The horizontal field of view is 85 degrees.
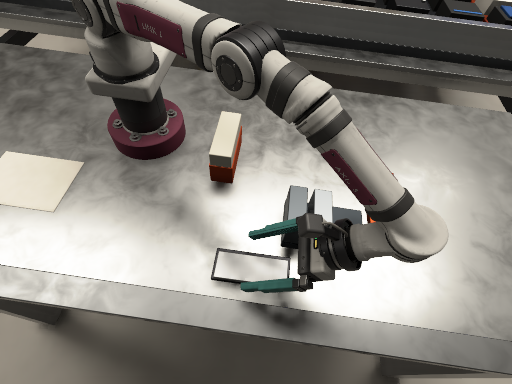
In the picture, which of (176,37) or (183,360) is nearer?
(176,37)

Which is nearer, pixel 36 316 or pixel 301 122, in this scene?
pixel 301 122

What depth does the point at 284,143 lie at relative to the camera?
2.287 feet

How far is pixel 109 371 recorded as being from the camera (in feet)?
3.629

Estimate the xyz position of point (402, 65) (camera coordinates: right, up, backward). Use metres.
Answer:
(0.478, 0.413, -0.904)

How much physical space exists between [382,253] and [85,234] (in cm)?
51.6

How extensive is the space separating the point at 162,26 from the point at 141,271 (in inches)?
15.38

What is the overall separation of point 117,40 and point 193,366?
46.36 inches

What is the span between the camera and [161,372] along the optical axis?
3.660ft

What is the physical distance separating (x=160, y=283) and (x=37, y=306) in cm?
93.5

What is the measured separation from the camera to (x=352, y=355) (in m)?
1.195

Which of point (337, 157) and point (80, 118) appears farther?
point (80, 118)

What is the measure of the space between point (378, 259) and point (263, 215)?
24.1 centimetres

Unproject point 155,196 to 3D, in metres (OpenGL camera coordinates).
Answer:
(-0.212, -0.010, -0.585)

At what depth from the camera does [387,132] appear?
745 mm

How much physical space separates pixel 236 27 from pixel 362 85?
90.36 inches

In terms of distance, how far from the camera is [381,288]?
0.508m

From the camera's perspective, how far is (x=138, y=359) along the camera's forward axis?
1.135 metres

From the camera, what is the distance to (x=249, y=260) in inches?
19.70

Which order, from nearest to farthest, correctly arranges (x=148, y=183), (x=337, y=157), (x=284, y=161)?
(x=337, y=157), (x=148, y=183), (x=284, y=161)

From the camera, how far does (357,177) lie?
0.985ft

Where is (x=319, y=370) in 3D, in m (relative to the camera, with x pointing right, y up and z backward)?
(0.265, -0.745, -1.156)

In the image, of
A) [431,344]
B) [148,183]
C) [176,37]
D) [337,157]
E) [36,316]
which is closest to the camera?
[337,157]
